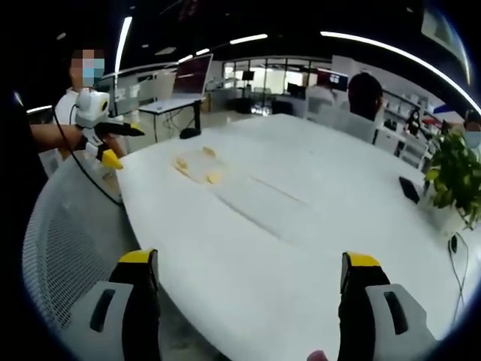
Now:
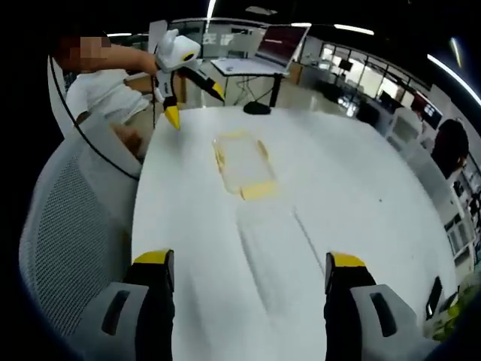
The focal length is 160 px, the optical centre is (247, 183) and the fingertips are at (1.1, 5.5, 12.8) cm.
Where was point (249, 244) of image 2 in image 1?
[233, 205]
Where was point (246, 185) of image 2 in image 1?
[211, 174]
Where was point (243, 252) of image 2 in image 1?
[233, 210]
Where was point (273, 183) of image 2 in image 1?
[227, 168]
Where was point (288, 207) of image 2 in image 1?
[246, 177]
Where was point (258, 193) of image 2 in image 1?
[222, 176]
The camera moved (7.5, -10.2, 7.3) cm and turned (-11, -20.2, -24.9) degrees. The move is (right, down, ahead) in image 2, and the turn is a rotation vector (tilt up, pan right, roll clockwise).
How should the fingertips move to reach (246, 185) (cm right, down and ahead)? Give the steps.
Match in image 1: (211, 174)
Lens distortion: small
With the camera's turn undone = (211, 174) rotated by (11, 20.2, 24.9) degrees = (280, 141)
Parallax in y = 141 - 185 = -44 px
Pixels from centre = 141 - 183 = -42 px
Depth = (focal length * move down - pixels from centre * move ahead) / parallax = (160 * (-10.2) - (-42) * 7.3) / (-44) = (-1632 - (-306.6)) / (-44) = -1325.4 / (-44) = 30.1 cm
Right of the camera ~ 0.0 cm
Down from the camera ~ 0.4 cm
Offset = (right, down, depth) - fingertips = (0.0, 0.4, 30.1) - (1.1, 5.5, 12.8) = (-1.1, -5.1, 17.3) cm
Would closing now pinch that exact spot? no
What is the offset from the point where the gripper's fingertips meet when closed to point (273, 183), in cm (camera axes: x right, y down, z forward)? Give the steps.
Match in image 1: (227, 168)
Lens distortion: small
With the camera's turn undone = (227, 168) rotated by (11, 20.2, 24.9) degrees = (299, 141)
Parallax in y = 141 - 183 = -42 px
Pixels from centre = 141 - 183 = -42 px
Depth = (focal length * move down - pixels from centre * move ahead) / parallax = (160 * (-10.2) - (-42) * 7.3) / (-42) = (-1632 - (-306.6)) / (-42) = -1325.4 / (-42) = 31.6 cm
Right of the camera = (x - centre x) * depth / focal length = (273 - 247) * 31.6 / 160 = 5.1 cm
Down from the camera = (y - centre y) * depth / focal length = (183 - 183) * 31.6 / 160 = 0.0 cm
Offset = (right, down, depth) - fingertips = (5.1, 0.0, 31.6) - (1.1, 5.5, 12.8) = (4.0, -5.5, 18.8) cm
Would closing now pinch that exact spot? no
